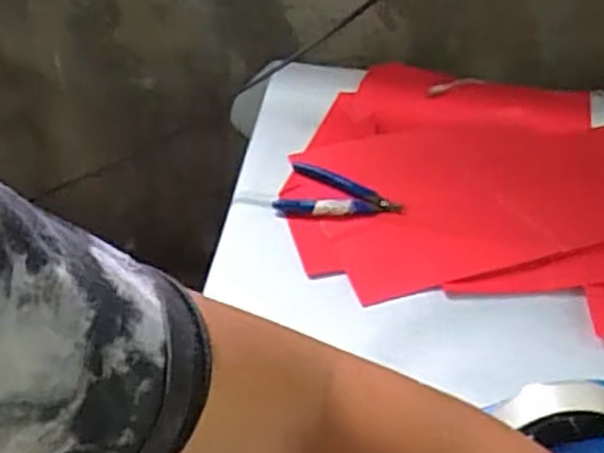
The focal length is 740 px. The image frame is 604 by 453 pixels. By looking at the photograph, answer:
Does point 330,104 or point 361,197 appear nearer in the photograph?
point 361,197

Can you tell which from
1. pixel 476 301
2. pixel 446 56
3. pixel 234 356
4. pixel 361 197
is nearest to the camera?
pixel 234 356

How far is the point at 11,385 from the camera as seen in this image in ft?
0.695

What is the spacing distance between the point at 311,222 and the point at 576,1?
1.581 ft

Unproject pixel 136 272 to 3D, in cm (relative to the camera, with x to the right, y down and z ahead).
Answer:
(-5.8, 1.6, 26.3)

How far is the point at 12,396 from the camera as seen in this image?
0.213m

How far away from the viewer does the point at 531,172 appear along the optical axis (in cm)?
74.7

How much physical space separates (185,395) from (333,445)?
72mm

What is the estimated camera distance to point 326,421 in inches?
11.49

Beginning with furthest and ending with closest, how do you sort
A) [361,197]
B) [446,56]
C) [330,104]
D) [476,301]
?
[446,56], [330,104], [361,197], [476,301]

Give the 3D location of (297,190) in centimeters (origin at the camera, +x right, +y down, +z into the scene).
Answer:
(-0.4, -3.6, 73.9)

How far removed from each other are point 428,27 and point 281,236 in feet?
1.440

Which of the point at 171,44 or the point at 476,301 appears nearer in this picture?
the point at 476,301

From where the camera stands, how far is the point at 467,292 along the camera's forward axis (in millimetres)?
654

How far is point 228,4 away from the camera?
101.4 cm

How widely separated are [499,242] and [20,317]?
54.1cm

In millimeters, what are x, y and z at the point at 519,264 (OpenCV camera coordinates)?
(199, 35, 671)

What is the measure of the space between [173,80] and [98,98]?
0.136 m

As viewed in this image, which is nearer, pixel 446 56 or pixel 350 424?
pixel 350 424

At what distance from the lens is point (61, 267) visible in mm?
227

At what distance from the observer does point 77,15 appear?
1.039m

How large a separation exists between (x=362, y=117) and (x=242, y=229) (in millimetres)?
206

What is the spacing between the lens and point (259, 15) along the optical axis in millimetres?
1010
